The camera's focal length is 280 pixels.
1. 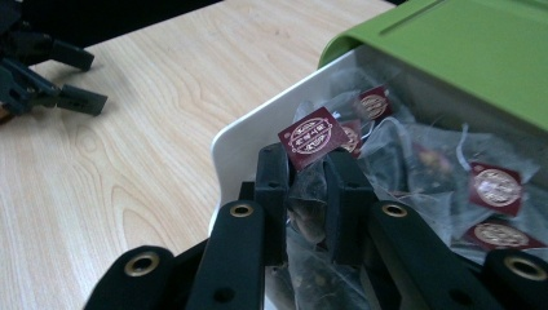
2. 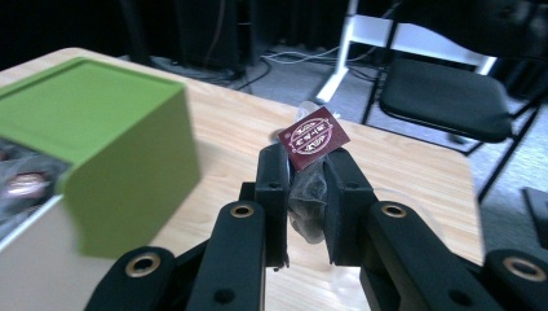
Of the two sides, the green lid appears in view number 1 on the right.
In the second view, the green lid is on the left.
